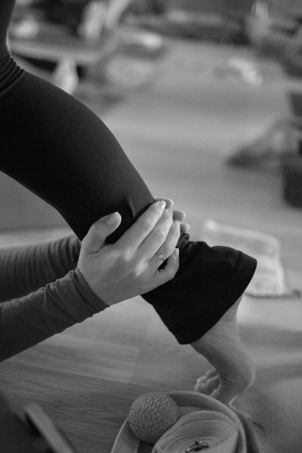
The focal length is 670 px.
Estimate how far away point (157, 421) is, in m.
0.717
